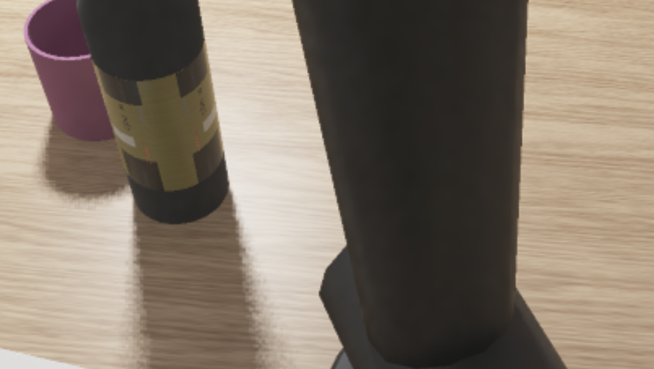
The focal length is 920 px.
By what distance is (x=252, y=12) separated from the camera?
34.20 inches

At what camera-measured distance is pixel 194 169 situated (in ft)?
2.19

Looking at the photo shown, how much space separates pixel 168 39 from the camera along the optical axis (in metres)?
0.57

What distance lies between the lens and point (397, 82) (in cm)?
29.4

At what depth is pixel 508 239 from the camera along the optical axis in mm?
394

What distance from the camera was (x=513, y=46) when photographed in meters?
0.30

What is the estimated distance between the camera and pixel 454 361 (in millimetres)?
449

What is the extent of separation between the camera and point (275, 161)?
2.447 feet

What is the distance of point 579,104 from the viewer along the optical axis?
77.9 centimetres
